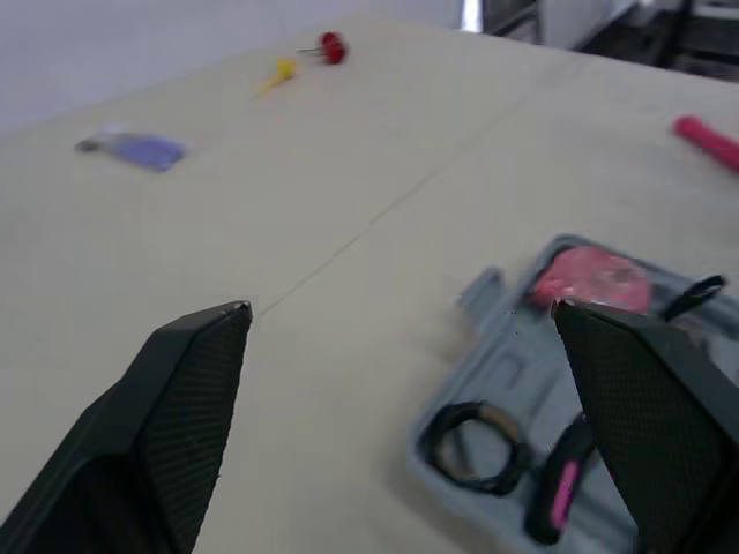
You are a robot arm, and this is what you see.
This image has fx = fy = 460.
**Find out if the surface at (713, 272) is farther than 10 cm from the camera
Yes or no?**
Yes

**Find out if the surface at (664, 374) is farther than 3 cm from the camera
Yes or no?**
Yes

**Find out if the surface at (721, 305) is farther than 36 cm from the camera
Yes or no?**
No

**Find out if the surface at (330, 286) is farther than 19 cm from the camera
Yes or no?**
Yes

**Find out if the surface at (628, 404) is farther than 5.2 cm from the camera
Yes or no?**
Yes

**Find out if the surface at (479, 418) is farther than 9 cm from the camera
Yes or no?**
Yes

